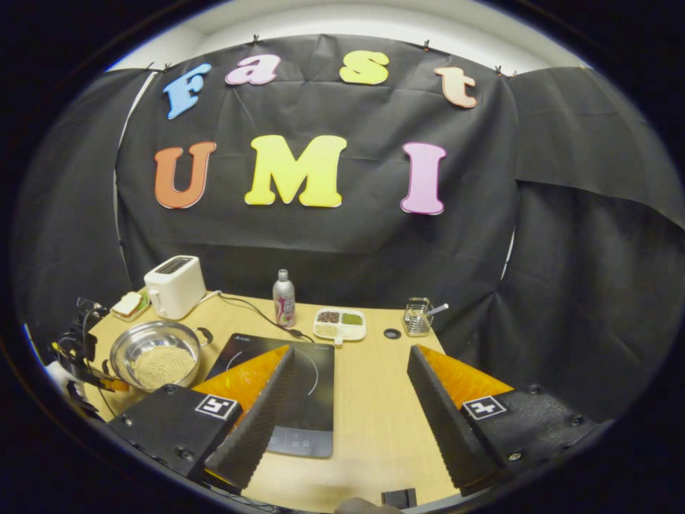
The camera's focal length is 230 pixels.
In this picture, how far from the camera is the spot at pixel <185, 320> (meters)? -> 0.607 m or so.
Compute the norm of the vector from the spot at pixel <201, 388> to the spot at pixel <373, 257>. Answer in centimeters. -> About 79.0 cm.
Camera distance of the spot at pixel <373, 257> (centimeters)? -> It's roughly 84.1 cm from the lens.
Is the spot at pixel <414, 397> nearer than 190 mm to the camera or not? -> Nope
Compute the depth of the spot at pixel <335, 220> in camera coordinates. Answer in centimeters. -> Its depth is about 80.8 cm.
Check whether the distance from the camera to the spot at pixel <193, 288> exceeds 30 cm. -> Yep
